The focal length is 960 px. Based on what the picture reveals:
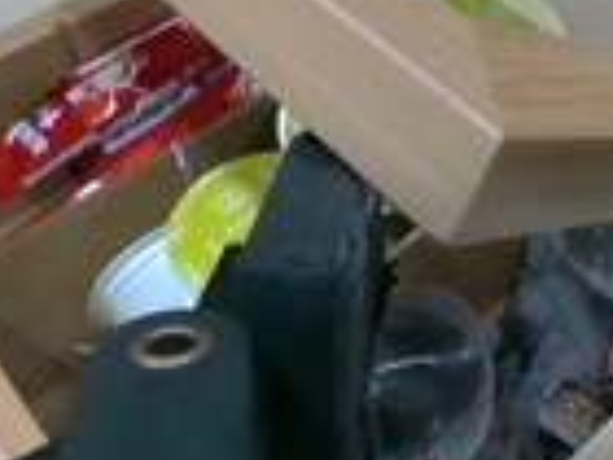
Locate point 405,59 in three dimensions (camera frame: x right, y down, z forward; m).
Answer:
(0.009, -0.016, 0.087)

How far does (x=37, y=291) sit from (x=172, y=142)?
0.054 metres

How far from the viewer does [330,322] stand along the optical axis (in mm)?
74

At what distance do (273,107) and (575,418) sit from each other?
122 mm

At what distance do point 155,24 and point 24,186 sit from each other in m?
0.077

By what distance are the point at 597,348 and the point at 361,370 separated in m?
0.186

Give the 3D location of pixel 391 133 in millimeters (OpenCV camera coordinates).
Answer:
(8, -9, 89)

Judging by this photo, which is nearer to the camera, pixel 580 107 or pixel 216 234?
pixel 580 107

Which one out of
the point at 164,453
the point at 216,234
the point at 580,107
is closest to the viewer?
the point at 164,453

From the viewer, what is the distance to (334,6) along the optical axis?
0.300ft

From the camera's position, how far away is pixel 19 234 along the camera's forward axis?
10.37 inches

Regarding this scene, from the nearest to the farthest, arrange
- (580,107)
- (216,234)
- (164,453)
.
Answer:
(164,453), (580,107), (216,234)

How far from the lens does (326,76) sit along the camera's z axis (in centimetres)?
9.3

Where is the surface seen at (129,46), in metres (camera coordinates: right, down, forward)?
(-0.055, -0.059, 0.308)

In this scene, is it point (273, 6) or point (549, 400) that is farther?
point (549, 400)

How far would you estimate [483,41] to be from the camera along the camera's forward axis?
0.331 feet

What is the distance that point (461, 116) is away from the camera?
84 millimetres

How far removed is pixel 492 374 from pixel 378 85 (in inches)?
6.31

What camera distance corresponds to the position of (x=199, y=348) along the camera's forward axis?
0.071m

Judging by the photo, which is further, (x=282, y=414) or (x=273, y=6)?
(x=273, y=6)

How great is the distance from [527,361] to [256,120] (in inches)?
4.08

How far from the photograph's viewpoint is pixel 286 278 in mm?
73

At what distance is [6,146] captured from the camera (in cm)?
28.3
